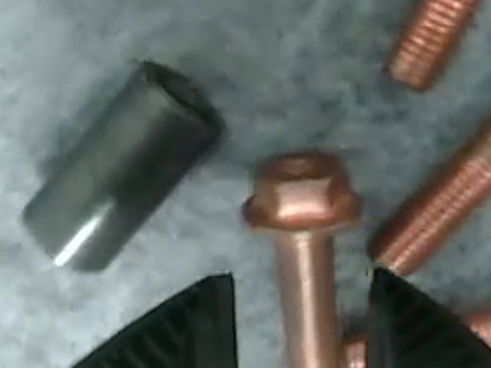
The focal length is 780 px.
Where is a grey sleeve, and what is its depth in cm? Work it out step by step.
Position in the image: (120, 165)
Edges: (46, 253), (195, 84)
Apparent size = sqrt((195 - 46)^2 + (253 - 84)^2) = 225 px
Actual size: about 3.8 cm
Depth = focal length * actual size / apparent size = 780 * 3.8 / 225 = 13.2 cm
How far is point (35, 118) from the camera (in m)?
0.140
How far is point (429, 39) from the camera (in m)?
0.127
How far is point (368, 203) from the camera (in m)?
0.144
